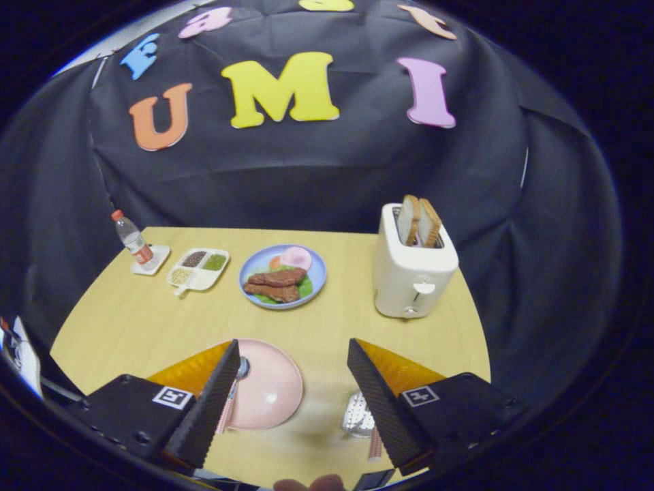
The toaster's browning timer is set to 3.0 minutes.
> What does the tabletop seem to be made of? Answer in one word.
Wood
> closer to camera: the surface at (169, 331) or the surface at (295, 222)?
the surface at (169, 331)
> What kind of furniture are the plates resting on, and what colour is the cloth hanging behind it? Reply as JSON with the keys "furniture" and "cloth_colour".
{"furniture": "table", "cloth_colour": "black"}
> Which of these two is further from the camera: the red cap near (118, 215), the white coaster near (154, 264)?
the white coaster
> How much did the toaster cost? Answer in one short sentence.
I can't tell the toaster's price from the photo.
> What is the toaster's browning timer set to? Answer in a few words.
3.0 minutes
